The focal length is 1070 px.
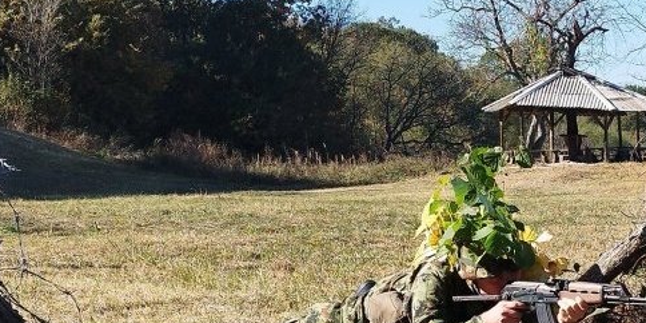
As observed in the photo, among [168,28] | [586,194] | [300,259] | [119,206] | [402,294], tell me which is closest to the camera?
[402,294]

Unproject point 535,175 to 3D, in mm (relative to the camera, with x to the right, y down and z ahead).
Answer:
(6563, 413, 32620)

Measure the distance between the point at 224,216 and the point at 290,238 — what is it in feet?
12.7

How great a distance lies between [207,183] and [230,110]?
29.3 feet

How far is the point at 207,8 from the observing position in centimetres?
4337

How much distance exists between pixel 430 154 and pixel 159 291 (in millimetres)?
33059

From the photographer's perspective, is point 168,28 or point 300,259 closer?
point 300,259

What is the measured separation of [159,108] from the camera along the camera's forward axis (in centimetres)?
3956

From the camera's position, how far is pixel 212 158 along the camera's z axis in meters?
34.6

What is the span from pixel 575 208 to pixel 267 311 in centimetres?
1314

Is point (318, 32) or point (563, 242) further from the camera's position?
point (318, 32)

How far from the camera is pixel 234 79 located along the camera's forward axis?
4010 cm

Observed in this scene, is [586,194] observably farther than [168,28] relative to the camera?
No

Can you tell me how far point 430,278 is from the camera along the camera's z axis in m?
5.88

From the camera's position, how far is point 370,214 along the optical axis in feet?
61.9

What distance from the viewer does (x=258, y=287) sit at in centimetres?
920

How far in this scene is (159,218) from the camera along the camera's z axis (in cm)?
1724

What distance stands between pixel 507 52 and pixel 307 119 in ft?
46.3

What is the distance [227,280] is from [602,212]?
34.6 ft

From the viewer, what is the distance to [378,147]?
46.3 metres

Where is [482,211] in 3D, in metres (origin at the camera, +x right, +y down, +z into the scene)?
(0.86, 0.27, 5.74)

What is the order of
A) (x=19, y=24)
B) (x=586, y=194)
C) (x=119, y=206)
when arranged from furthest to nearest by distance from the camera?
(x=19, y=24), (x=586, y=194), (x=119, y=206)

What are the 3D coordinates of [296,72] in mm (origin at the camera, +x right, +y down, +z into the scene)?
(-884, -3242, 40253)
